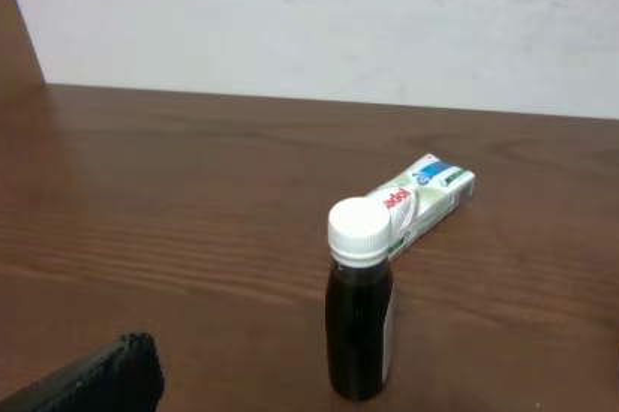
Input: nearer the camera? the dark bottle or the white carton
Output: The dark bottle.
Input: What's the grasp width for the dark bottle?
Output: 1.4 inches.
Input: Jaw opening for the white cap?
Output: 1.1 inches.
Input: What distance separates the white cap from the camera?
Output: 8.9 inches.
